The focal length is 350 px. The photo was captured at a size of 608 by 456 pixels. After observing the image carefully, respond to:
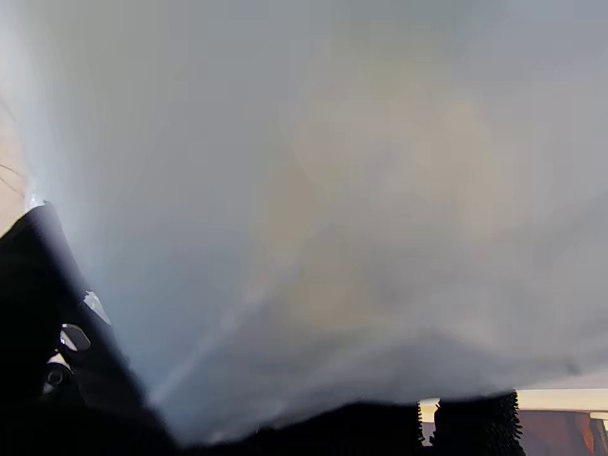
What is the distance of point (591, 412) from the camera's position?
12.90 inches

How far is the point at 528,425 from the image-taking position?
35.6 centimetres

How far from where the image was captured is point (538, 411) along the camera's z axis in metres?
0.35

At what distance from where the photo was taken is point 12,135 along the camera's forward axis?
0.13 meters

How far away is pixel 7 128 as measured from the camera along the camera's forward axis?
127mm
